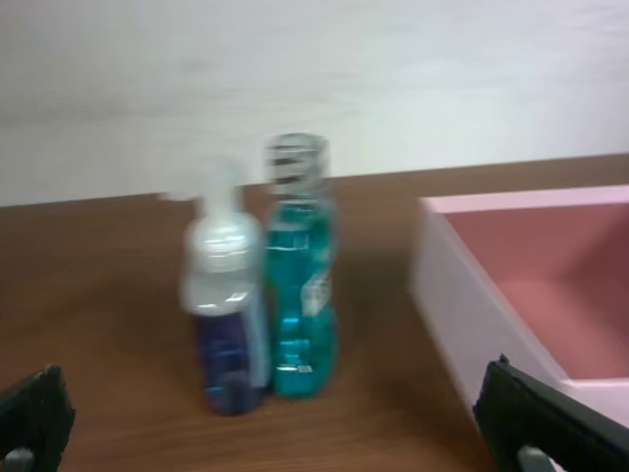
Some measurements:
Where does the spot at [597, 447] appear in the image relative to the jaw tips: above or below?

below

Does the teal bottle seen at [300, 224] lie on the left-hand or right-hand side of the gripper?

right

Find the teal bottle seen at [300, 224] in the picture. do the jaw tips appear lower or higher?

lower

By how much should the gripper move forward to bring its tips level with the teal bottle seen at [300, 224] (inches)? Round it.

6 in

